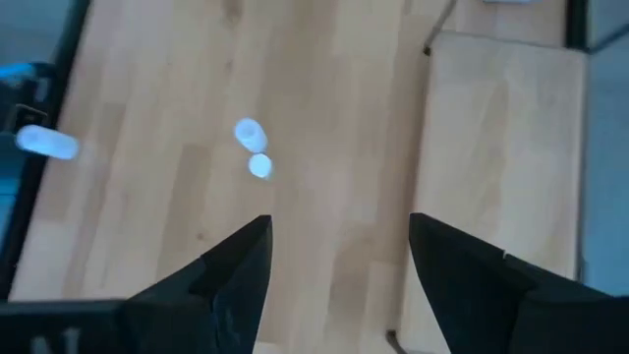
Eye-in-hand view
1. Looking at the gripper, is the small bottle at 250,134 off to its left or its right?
left
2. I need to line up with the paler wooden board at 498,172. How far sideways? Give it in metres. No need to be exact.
right by 0.22 metres
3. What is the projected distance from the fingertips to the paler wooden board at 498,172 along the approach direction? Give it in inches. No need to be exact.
11 inches
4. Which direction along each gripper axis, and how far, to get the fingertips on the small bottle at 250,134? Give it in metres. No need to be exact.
left by 0.09 metres; down by 0.04 metres; forward by 0.28 metres
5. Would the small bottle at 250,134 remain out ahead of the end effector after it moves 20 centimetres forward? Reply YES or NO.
YES
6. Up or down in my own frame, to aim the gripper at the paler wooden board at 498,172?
down
